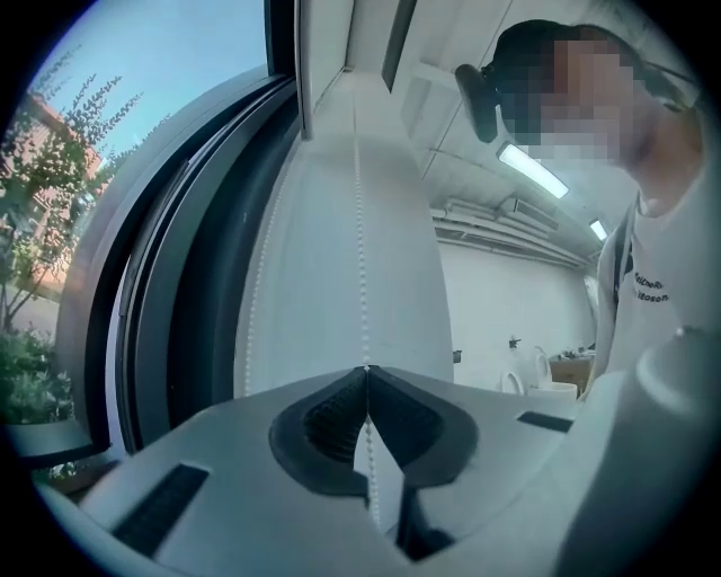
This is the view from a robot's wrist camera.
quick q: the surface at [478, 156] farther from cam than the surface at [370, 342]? Yep
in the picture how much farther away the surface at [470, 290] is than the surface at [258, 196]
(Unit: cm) 173.6 cm
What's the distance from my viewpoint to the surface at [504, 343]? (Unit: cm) 173.0 cm
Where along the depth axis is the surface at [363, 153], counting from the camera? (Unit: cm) 24.0 cm
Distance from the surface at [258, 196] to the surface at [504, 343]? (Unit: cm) 262.1 cm
